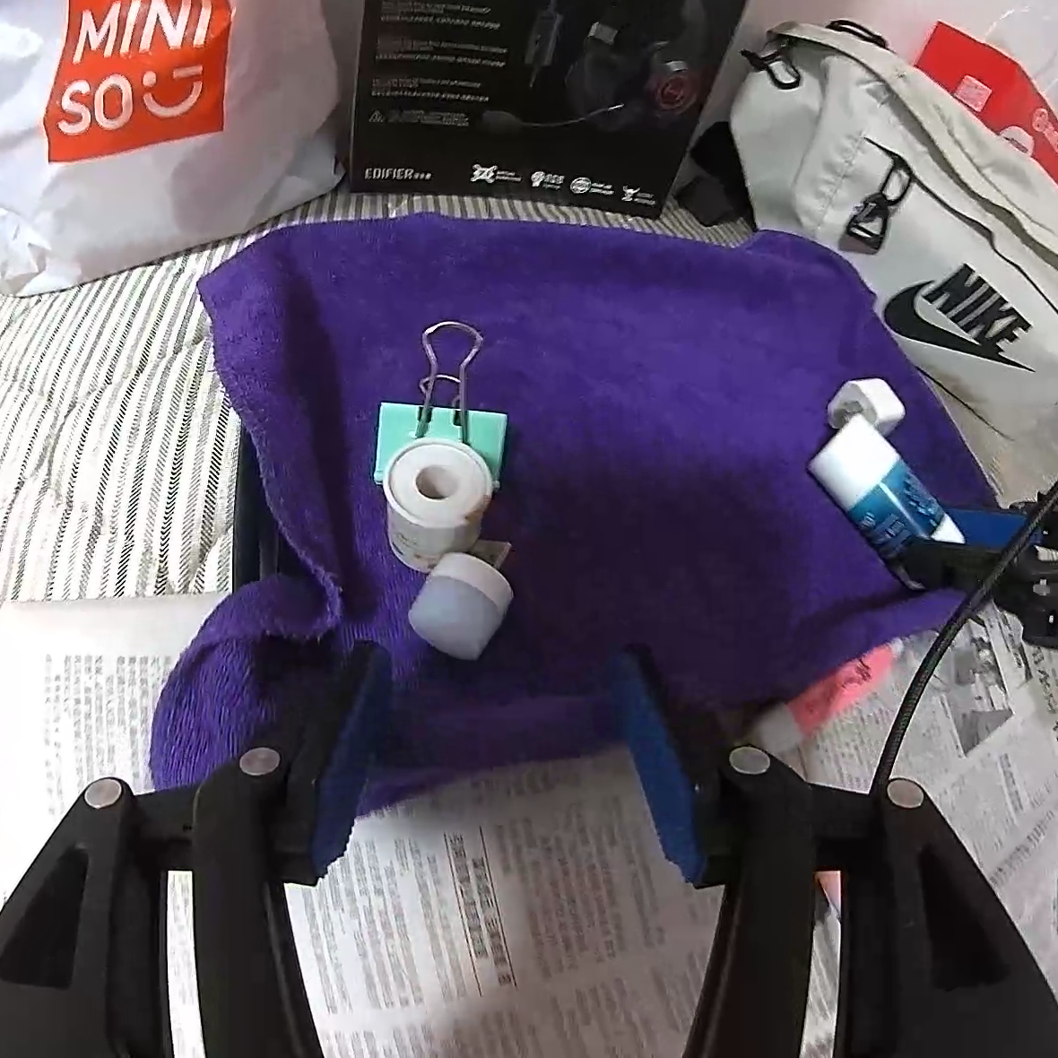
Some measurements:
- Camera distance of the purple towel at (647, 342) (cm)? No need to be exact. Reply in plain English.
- Depth: 25 centimetres.
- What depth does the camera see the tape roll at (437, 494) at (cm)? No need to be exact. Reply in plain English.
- 15 centimetres.
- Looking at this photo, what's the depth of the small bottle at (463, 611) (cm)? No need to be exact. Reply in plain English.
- Roughly 14 centimetres from the viewpoint.
